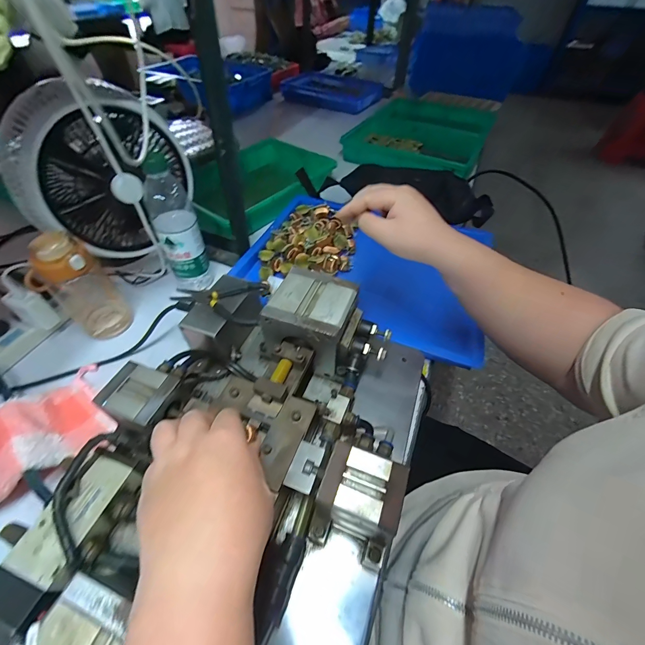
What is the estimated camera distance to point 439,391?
121.8cm

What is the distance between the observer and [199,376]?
394 millimetres

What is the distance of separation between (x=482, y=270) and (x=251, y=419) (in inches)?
11.40

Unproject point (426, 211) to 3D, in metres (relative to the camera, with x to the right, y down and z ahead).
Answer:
(0.111, -0.118, 0.339)

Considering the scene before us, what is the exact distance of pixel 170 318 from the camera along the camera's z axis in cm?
51.5

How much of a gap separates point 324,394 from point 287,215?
1.473 feet

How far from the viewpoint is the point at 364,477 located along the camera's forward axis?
0.855ft

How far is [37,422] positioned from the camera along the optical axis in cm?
37.1

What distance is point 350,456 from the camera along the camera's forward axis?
0.888 ft

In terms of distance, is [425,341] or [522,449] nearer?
[425,341]

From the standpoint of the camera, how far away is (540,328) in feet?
1.15

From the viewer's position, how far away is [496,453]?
520mm

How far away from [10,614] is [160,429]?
0.577ft

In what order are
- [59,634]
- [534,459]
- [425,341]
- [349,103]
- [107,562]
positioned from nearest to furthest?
[59,634], [107,562], [425,341], [534,459], [349,103]

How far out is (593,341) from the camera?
32.3 centimetres

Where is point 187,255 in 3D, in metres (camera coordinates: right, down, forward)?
(-0.218, -0.109, 0.512)

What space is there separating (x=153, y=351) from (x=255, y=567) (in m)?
0.41

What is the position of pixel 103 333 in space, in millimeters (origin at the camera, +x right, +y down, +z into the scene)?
(-346, 17, 502)

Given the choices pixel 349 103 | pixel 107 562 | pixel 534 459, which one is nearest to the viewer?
pixel 107 562

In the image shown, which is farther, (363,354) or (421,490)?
(421,490)

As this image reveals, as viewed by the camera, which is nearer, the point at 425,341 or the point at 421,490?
the point at 421,490

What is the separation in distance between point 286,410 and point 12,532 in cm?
26.5

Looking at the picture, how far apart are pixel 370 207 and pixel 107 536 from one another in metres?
0.42
